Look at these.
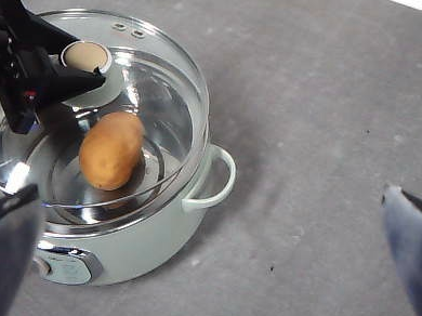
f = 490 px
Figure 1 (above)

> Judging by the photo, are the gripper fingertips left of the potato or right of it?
right
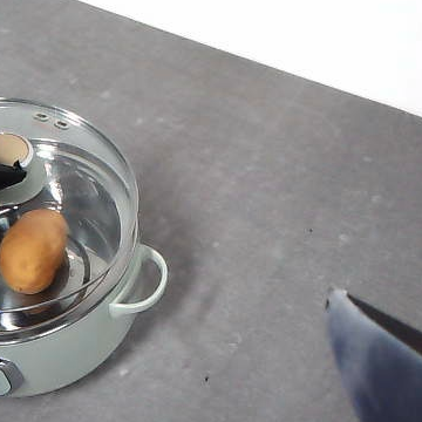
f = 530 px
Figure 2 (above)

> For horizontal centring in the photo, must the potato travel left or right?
right
